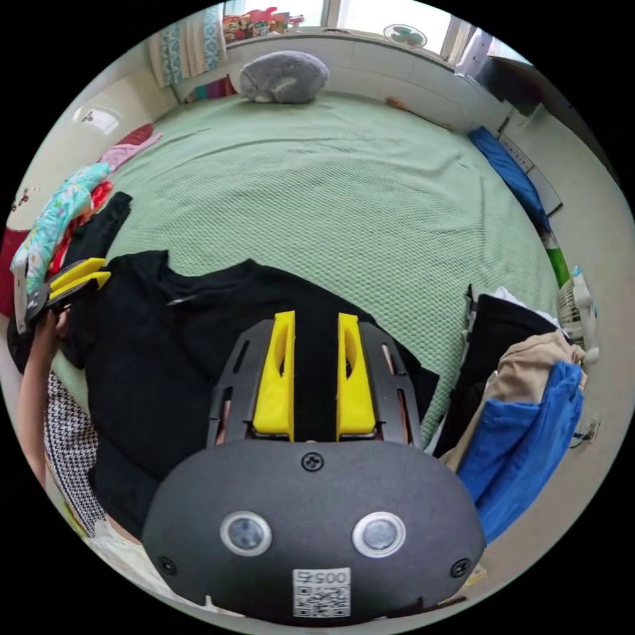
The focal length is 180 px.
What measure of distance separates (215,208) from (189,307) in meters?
0.177

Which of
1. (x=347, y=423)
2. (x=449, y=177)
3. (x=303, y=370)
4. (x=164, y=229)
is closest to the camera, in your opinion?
(x=347, y=423)

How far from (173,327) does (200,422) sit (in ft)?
0.414

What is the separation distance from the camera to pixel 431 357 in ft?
0.668

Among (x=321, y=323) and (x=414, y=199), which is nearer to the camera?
(x=321, y=323)

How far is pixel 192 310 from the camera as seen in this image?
0.204 meters

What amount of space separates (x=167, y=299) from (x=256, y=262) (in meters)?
0.138

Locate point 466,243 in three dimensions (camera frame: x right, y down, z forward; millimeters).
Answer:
(263, -139, 254)

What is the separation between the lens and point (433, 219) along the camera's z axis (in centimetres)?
26.3

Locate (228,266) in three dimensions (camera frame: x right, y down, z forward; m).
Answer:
(-0.122, -0.072, 0.224)

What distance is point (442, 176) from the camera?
32.1 cm

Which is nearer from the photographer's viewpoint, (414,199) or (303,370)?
(303,370)

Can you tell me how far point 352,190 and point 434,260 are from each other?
6.96 inches

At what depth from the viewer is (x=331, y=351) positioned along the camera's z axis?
0.191 m

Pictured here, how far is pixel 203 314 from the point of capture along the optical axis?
0.204 metres

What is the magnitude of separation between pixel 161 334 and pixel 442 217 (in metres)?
0.492

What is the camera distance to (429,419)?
0.188 metres

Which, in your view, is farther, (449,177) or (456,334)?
(449,177)

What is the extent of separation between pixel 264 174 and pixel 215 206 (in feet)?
0.350

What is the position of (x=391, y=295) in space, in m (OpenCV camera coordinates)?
(0.089, -0.032, 0.219)

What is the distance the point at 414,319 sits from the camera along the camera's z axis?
21.3 centimetres

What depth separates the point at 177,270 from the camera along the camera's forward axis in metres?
0.223

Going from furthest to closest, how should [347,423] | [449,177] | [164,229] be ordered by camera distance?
[449,177] > [164,229] > [347,423]
